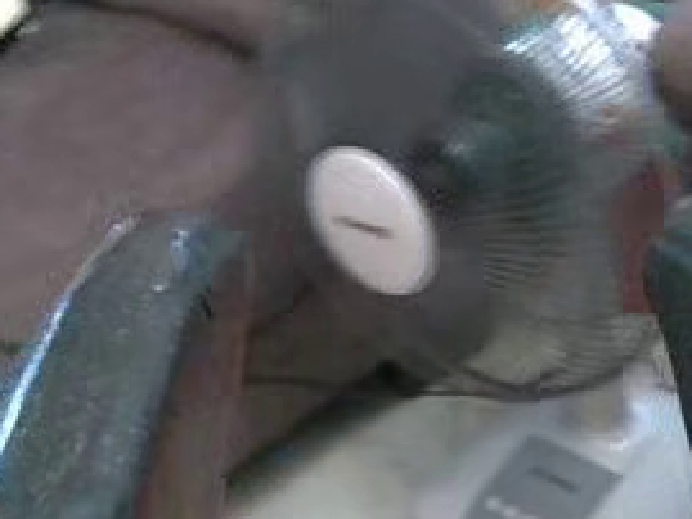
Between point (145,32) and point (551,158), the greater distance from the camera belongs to point (145,32).
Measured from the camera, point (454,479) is 96cm away.
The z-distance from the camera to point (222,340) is 9cm.
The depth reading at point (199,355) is 8cm.
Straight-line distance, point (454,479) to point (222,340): 89cm.
